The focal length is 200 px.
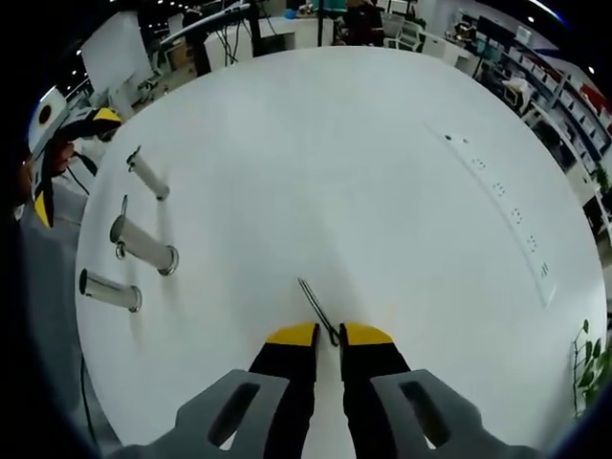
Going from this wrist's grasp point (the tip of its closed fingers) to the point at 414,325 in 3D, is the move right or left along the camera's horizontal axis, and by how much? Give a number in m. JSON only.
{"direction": "right", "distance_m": 0.063}

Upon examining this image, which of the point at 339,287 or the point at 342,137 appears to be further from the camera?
the point at 342,137

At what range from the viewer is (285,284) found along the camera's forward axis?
134mm

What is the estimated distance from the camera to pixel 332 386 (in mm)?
105

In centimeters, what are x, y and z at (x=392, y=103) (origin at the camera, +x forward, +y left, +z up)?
(24.0, -10.8, 19.1)

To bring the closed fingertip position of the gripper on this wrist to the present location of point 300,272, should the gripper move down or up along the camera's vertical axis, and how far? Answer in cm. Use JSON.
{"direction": "up", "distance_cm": 3.5}

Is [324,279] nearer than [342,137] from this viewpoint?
Yes

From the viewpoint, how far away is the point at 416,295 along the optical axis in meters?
0.131

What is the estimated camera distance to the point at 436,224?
155mm

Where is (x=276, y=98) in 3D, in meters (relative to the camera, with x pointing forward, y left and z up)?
(0.239, 0.060, 0.193)

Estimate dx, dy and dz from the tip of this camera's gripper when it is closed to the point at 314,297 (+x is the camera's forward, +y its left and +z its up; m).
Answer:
(0.005, 0.007, 0.019)

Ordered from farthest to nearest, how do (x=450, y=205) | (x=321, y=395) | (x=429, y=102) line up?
(x=429, y=102), (x=450, y=205), (x=321, y=395)

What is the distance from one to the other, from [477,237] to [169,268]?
275 millimetres

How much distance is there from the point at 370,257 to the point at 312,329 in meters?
0.069

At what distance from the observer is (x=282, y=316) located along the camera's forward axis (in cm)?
12.5

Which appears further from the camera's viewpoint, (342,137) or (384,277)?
(342,137)

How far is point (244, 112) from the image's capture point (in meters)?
0.226

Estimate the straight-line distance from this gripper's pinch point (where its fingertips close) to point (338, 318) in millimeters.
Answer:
11

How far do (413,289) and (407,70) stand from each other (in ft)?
1.644

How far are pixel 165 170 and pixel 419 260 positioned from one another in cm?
28.2

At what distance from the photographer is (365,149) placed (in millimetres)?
190

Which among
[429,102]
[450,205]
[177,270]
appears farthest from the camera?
[429,102]

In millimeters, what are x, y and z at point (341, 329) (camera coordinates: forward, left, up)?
(99, -12, -51)

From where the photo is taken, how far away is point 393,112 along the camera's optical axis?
0.228m

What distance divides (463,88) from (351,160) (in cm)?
51.7

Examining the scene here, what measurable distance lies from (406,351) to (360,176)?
0.148m

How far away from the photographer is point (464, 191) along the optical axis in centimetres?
17.2
